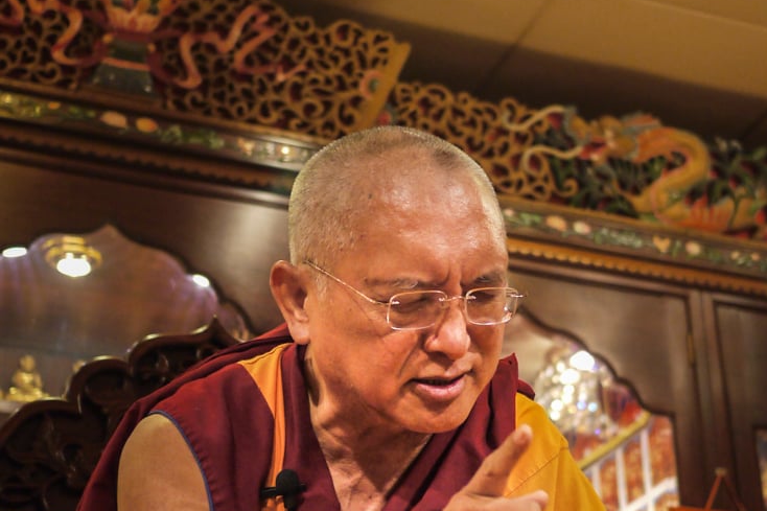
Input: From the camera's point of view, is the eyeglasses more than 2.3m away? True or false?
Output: False
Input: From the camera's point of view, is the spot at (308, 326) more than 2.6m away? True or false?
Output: False
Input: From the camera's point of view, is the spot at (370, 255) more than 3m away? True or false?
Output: False
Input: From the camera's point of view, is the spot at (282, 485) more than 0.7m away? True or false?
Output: True
